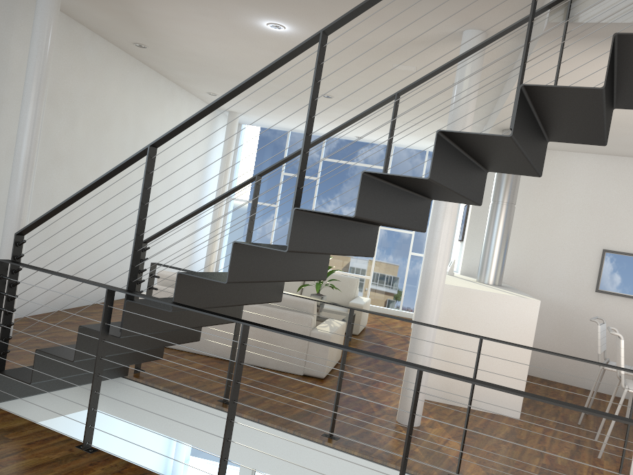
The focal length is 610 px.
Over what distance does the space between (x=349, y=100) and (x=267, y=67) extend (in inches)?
154

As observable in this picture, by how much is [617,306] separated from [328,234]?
412cm

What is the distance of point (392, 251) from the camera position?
8812mm

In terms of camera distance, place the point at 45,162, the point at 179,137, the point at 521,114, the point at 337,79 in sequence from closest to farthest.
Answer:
the point at 521,114 < the point at 45,162 < the point at 337,79 < the point at 179,137

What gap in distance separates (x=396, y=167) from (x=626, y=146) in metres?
3.93

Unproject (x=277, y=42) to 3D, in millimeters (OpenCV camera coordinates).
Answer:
(-291, -1455, 4574)

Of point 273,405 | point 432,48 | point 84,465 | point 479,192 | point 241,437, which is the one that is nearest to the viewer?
point 84,465

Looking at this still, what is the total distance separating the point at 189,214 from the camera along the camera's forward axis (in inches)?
140

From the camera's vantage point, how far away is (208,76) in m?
6.20

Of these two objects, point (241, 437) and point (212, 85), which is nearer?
point (241, 437)

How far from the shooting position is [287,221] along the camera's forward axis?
909 cm

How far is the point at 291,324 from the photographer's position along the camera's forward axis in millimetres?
4458

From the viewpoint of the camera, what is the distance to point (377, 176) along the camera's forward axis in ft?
7.38

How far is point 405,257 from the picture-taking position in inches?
346

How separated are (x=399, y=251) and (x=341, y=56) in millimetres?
4556

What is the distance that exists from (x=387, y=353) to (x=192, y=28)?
11.0 ft

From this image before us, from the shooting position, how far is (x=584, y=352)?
5.69 m

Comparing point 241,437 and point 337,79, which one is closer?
point 241,437

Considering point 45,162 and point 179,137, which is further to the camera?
point 179,137

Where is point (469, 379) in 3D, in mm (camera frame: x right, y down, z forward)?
(486, 451, 1926)

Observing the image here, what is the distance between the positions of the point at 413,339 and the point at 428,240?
61cm

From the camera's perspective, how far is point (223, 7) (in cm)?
400

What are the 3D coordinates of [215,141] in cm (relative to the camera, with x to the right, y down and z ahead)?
(-138, -130, 836)
